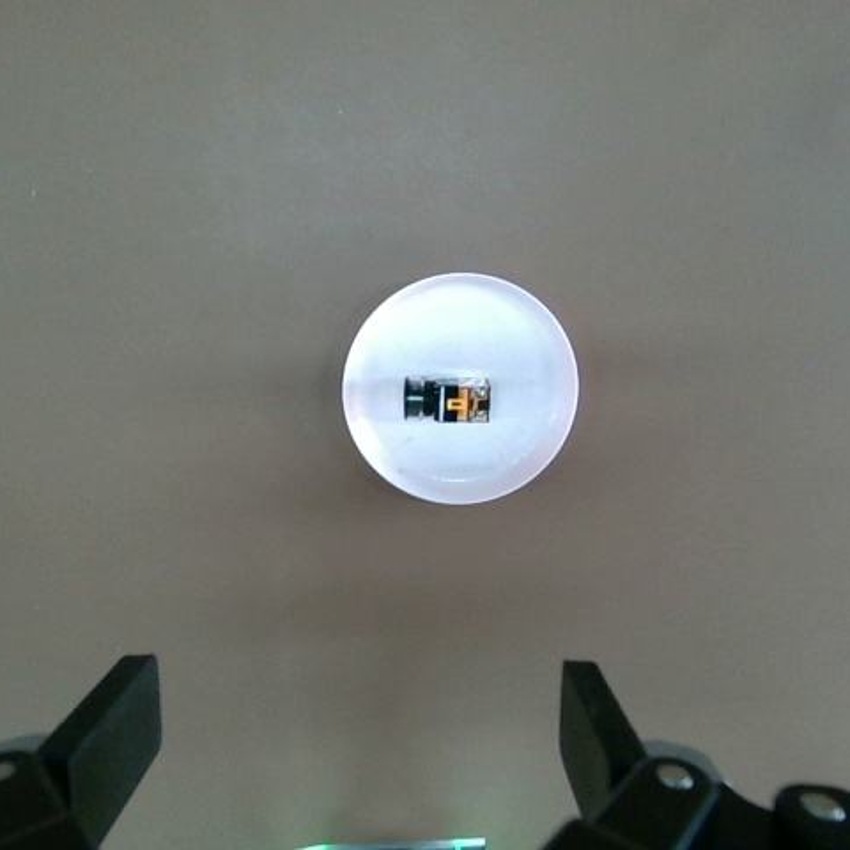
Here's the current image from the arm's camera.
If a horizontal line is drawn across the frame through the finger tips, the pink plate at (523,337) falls above it.
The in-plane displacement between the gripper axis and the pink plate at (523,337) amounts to 103 mm to the right and 87 mm up.
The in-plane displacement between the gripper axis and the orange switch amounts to 43 mm to the right and 36 mm up.
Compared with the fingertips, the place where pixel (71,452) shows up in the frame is higher.
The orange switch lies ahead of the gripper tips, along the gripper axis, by 372 mm.
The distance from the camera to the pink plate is 544 mm.
